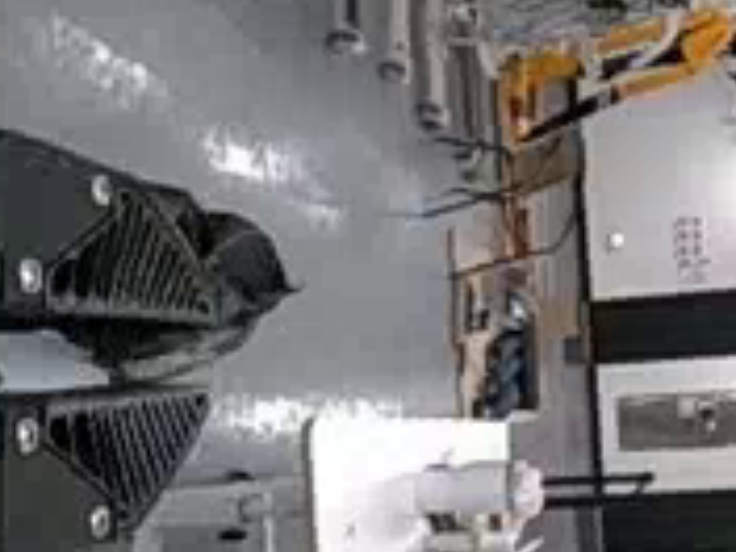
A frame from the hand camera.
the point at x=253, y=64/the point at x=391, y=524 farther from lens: the point at x=253, y=64
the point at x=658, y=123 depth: 26.0 feet
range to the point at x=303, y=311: 9.7 feet
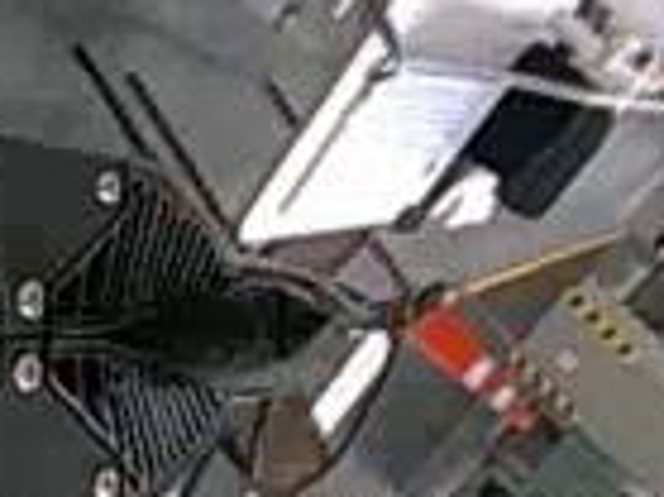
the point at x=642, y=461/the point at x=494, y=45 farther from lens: the point at x=642, y=461
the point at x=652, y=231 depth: 28.7 feet
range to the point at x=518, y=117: 4.8 feet
